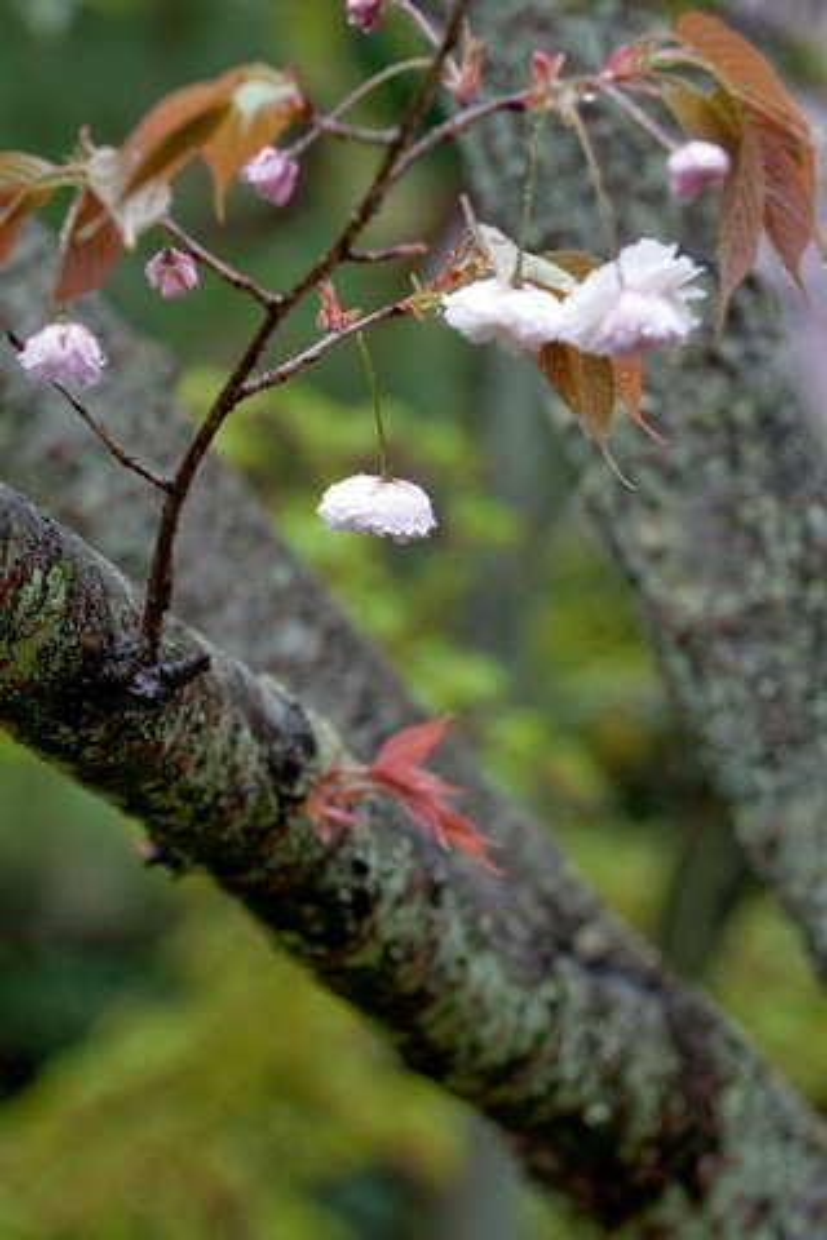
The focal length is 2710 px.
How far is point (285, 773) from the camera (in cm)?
119.4
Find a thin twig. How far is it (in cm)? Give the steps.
Position in the image: (319, 350)
Edges: (239, 396), (404, 303)
Span in the image = √((404 − 239)² + (396 − 303)²) = 189 px
Physical span ≈ 6.1 cm
Depth = focal length × physical span ÷ span in the image = 2710 × 6.1 ÷ 189 = 87.5 cm
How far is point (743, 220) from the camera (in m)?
0.822
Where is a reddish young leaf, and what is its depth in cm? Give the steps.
Position in the image: (740, 215)
Edges: (722, 321), (750, 125)
Span in the image = √((750 − 722)² + (321 − 125)²) = 198 px
Physical span ≈ 6.0 cm
Depth = focal length × physical span ÷ span in the image = 2710 × 6.0 ÷ 198 = 82.1 cm
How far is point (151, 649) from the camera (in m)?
1.018
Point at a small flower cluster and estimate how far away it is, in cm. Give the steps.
Position in the image: (590, 308)
Edges: (448, 321), (704, 293)
Span in the image = √((704 − 448)² + (321 − 293)²) = 258 px
Physical span ≈ 7.6 cm
Depth = focal length × physical span ÷ span in the image = 2710 × 7.6 ÷ 258 = 79.8 cm
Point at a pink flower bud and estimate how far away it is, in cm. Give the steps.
Position in the image: (378, 507)
Edges: (321, 499), (432, 515)
Span in the image = √((432 − 321)² + (515 − 499)²) = 112 px
Physical span ≈ 3.7 cm
Depth = focal length × physical span ÷ span in the image = 2710 × 3.7 ÷ 112 = 89.5 cm
